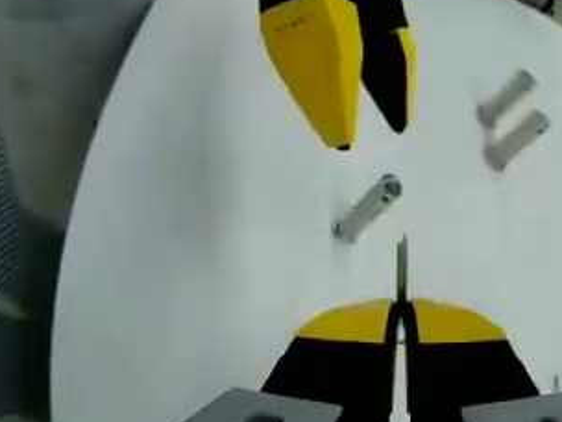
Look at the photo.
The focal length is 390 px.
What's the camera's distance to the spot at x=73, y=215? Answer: 0.201 m
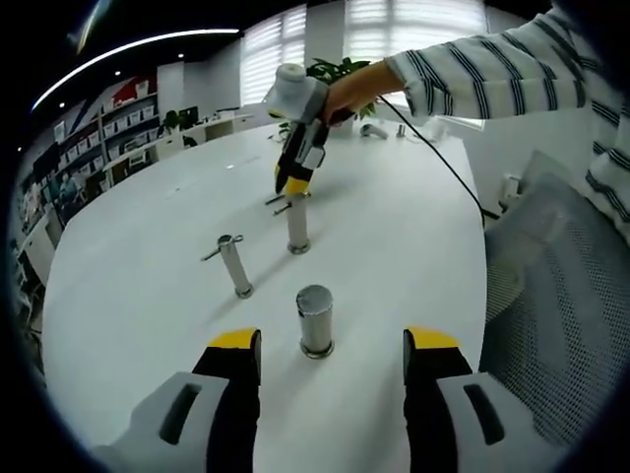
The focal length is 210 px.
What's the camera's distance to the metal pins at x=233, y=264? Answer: 0.156 m
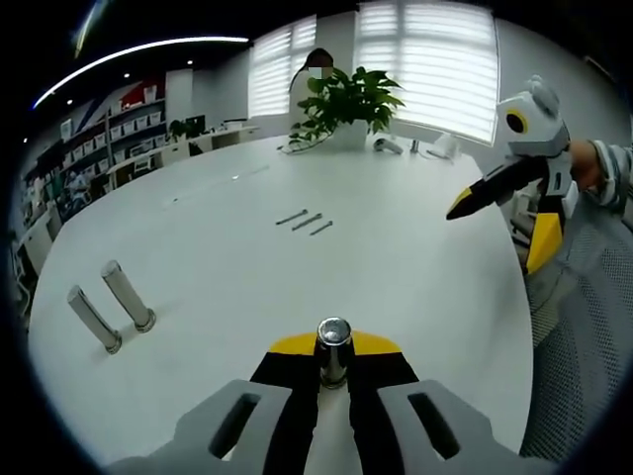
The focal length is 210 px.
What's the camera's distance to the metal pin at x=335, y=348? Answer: 0.076 m
